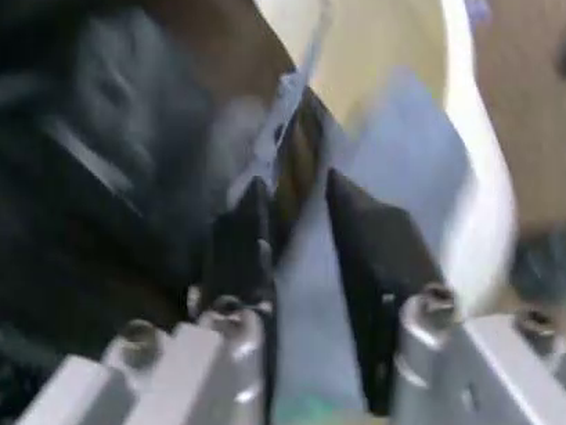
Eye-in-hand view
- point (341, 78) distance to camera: 16.8in
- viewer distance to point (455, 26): 10.7in
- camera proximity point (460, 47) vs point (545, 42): Point (460, 47)
